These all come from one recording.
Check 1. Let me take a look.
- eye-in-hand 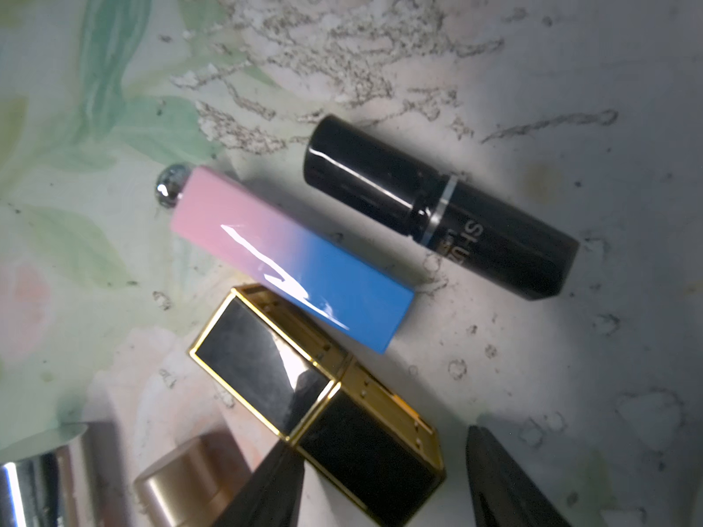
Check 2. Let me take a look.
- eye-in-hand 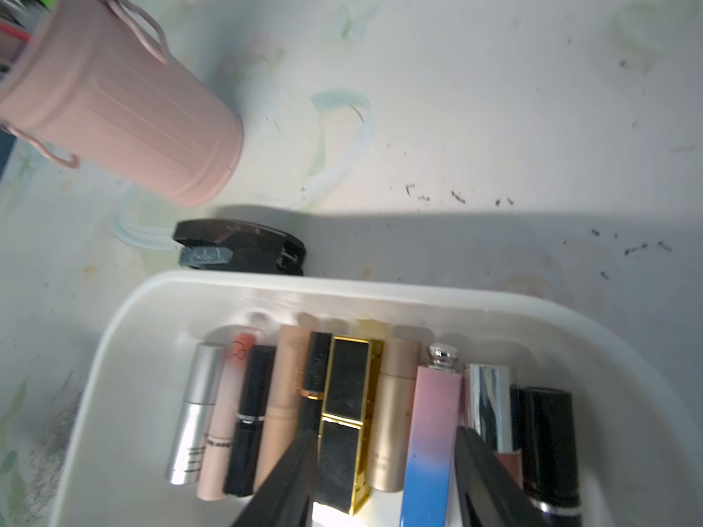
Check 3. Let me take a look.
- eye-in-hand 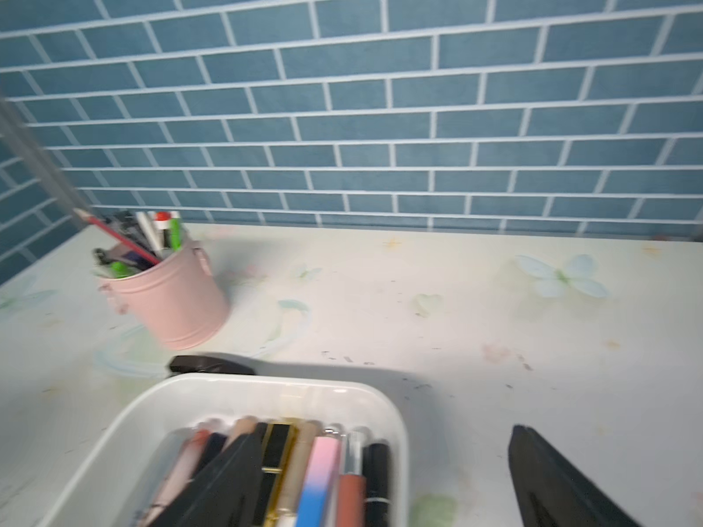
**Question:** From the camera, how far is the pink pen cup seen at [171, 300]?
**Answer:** 14.3 in

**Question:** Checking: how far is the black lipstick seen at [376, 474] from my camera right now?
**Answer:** 9.3 in

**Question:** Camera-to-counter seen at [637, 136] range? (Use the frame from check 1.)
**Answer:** 3.3 in

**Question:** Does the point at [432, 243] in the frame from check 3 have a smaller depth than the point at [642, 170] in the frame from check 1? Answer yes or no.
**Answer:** no

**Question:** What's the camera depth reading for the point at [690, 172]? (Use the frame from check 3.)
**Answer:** 13.8 in

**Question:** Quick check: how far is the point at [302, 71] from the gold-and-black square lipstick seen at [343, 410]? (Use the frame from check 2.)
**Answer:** 9.6 in

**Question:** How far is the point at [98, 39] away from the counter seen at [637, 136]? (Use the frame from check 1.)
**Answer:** 7.0 in

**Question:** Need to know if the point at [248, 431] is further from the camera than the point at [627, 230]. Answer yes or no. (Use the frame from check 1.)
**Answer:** yes

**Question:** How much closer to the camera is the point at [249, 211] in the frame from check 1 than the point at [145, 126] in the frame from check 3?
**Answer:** 19.4 in

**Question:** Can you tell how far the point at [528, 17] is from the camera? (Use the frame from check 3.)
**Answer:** 12.8 in

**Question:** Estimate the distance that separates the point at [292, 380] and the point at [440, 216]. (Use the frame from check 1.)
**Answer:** 2.2 in

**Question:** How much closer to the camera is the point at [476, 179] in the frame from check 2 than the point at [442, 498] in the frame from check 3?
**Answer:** 2.5 in

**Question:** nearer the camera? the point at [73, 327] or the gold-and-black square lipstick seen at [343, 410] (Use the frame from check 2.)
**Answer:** the gold-and-black square lipstick seen at [343, 410]

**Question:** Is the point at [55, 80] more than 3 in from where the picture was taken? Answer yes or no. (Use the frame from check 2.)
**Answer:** yes

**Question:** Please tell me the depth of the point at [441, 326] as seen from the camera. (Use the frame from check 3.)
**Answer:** 14.5 in

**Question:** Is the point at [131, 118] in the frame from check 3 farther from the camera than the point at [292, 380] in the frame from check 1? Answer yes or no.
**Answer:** yes

